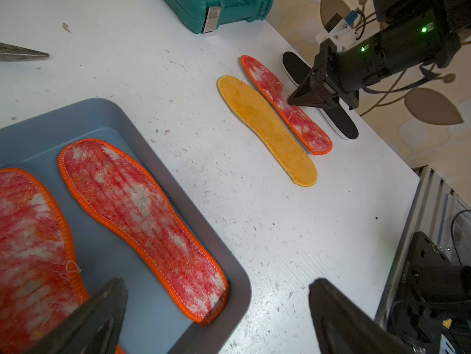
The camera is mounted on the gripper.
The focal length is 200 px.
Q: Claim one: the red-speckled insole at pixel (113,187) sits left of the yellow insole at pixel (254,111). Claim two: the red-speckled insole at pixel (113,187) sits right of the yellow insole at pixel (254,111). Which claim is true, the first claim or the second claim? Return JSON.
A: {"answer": "the first claim"}
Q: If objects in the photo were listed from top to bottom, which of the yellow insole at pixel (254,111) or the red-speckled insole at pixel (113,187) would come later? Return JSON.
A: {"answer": "the red-speckled insole"}
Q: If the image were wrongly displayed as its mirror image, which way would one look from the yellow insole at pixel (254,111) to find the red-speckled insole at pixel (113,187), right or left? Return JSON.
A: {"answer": "right"}
